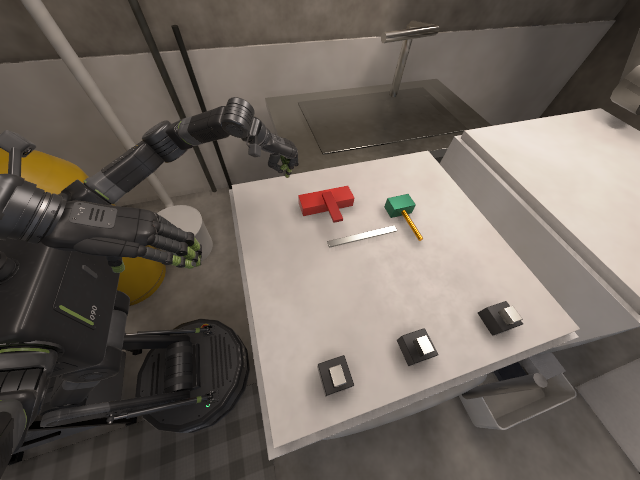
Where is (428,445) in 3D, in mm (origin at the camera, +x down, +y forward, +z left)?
(1102, 1341, -582)

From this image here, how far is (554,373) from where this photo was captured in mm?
1288

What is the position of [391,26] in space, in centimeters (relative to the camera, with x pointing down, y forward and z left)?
(-145.3, 170.2, -48.7)

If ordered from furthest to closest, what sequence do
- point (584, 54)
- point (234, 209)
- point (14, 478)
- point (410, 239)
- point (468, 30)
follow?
point (584, 54) > point (468, 30) > point (14, 478) > point (234, 209) > point (410, 239)

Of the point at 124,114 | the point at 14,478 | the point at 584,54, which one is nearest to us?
the point at 14,478

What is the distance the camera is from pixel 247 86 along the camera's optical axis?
1713 mm

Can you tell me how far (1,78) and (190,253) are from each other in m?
1.99

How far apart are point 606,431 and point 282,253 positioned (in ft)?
6.89

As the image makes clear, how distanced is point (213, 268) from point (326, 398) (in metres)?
1.51

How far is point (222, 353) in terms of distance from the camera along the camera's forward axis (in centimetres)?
132.2

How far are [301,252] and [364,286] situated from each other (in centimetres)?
23.5

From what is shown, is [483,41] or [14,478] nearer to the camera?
[14,478]

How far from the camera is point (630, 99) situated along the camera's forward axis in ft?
3.75

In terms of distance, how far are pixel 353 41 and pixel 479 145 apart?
117.7cm

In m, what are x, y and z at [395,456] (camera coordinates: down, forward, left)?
(1.135, 1.310, -0.396)

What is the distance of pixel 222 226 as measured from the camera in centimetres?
209.6

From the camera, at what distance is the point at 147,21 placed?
134.0cm

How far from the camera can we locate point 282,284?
2.544ft

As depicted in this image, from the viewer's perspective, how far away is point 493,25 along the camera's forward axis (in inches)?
74.77

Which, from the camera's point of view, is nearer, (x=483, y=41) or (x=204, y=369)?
(x=204, y=369)

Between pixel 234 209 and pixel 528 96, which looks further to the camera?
pixel 528 96

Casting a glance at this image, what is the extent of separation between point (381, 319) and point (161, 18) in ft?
6.12

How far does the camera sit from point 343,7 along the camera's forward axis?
5.055ft
